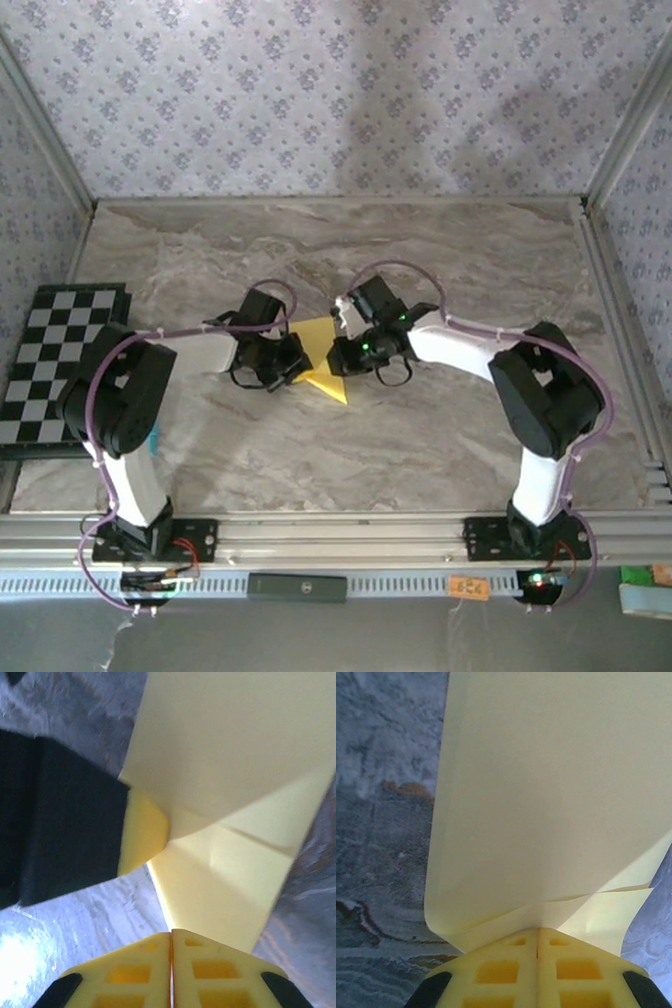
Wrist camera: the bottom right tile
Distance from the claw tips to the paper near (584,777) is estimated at 6 cm.
